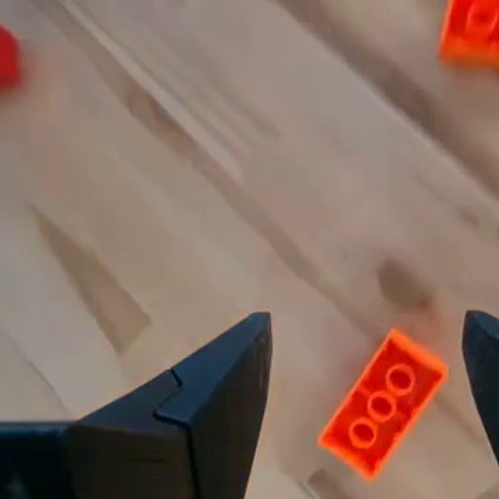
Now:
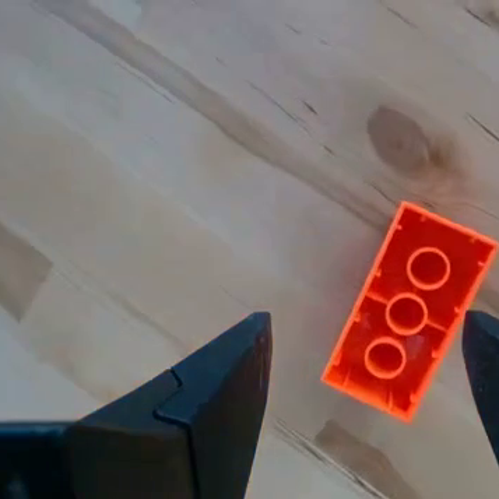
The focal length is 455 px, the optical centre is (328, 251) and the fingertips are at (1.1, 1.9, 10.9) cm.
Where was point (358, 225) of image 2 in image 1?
[361, 336]
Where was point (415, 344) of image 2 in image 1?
[383, 429]
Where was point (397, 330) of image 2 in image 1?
[373, 416]
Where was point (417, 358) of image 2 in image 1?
[383, 438]
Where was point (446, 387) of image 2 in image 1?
[403, 462]
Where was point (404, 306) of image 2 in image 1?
[380, 402]
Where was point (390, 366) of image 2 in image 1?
[365, 440]
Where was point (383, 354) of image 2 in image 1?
[362, 431]
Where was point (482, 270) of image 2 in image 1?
[435, 387]
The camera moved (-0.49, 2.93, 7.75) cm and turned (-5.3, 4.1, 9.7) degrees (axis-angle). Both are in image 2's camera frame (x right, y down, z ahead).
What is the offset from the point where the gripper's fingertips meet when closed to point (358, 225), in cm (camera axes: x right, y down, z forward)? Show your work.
Match in image 1: (361, 336)
Lens distortion: small
Corrected for the turn = (361, 336) rotated by (5.3, -4.1, -9.7) degrees = (338, 289)
Disparity in y = 289 - 225 = 64 px
Pixels from centre = 289 - 251 = 38 px
Depth = (focal length · move down - pixels from centre · move ahead) / disparity = (455 · 2.93 - 38 · 7.75) / 64 = (1333.15 - 294.5) / 64 = 1038.65 / 64 = 16.2 cm
Right of the camera = (x - centre x) · depth / focal length = (358 - 328) · 16.2 / 455 = 1.1 cm
Down from the camera = (y - centre y) · depth / focal length = (225 - 251) · 16.2 / 455 = -0.9 cm
Offset = (right, down, depth) - fingertips = (1.1, -0.9, 16.2) - (1.1, 1.9, 10.9) = (0.0, -2.8, 5.3) cm
Would the fingertips close on that exact spot? no
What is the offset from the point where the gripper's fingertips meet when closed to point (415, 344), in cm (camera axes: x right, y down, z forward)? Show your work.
Match in image 1: (383, 429)
Lens distortion: small
Corrected for the turn = (383, 429) rotated by (5.3, -4.1, -9.7) degrees = (374, 372)
Disparity in x = 374 - 415 = -41 px
Pixels from centre = 374 - 328 = 46 px
Depth = (focal length · move right - pixels from centre · move ahead) / disparity = (455 · (-0.49) - 46 · 7.75) / (-41) = (-222.95 - 356.5) / (-41) = -579.45 / (-41) = 14.1 cm
Right of the camera = (x - centre x) · depth / focal length = (415 - 328) · 14.1 / 455 = 2.7 cm
Down from the camera = (y - centre y) · depth / focal length = (344 - 251) · 14.1 / 455 = 2.9 cm
Offset = (right, down, depth) - fingertips = (2.7, 2.9, 14.1) - (1.1, 1.9, 10.9) = (1.6, 1.0, 3.2) cm
Would the fingertips close on that exact spot? no
